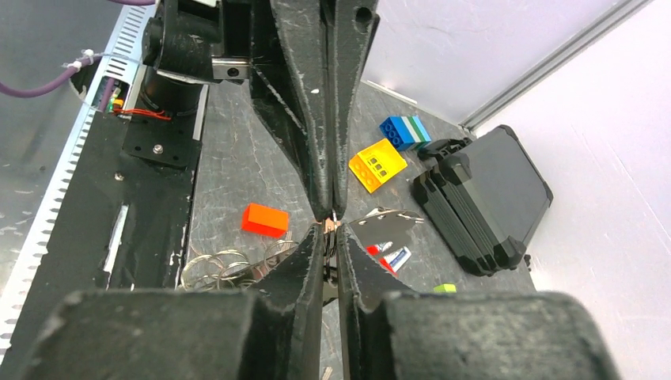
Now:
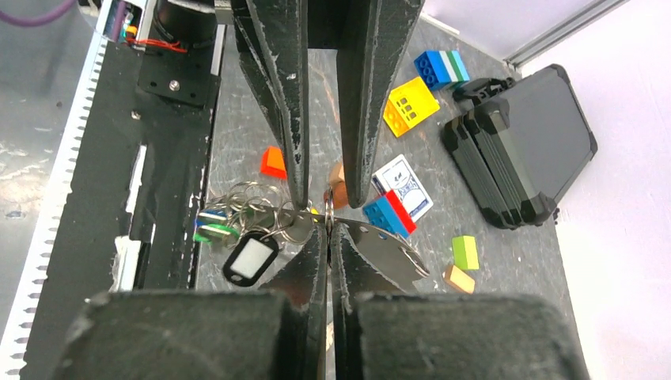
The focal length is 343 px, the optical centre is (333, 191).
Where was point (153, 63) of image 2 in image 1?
[138, 130]
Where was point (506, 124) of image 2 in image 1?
[469, 175]
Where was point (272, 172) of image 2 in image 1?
[253, 228]
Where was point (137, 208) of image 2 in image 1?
[115, 268]
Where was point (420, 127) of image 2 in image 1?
[391, 183]
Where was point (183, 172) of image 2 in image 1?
[165, 231]
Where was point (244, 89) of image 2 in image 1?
[225, 152]
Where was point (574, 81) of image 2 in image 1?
[522, 139]
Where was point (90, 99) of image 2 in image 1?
[74, 163]
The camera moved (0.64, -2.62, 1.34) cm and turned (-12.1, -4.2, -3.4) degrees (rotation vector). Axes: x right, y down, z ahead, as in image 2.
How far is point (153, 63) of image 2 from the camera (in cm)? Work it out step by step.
In image 1: (138, 130)
Lens distortion: small
With the camera's turn undone = (138, 130) rotated by (12.1, 4.2, 3.4) degrees = (165, 44)
Disparity in y = 44 - 63 = -19 px
Pixels from centre = 44 - 191 = -147 px
Depth = (focal length × move down - pixels from centre × move ahead) / disparity = (343 × (-2.62) - (-147) × 1.34) / (-19) = (-898.66 - (-196.98)) / (-19) = -701.68 / (-19) = 36.9 cm
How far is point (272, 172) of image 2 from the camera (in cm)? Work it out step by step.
In image 1: (253, 228)
Lens distortion: small
With the camera's turn undone = (253, 228) rotated by (12.1, 4.2, 3.4) degrees = (279, 151)
Disparity in y = 151 - 172 = -21 px
Pixels from centre = 151 - 191 = -40 px
Depth = (focal length × move down - pixels from centre × move ahead) / disparity = (343 × (-2.62) - (-40) × 1.34) / (-21) = (-898.66 - (-53.6)) / (-21) = -845.06 / (-21) = 40.2 cm
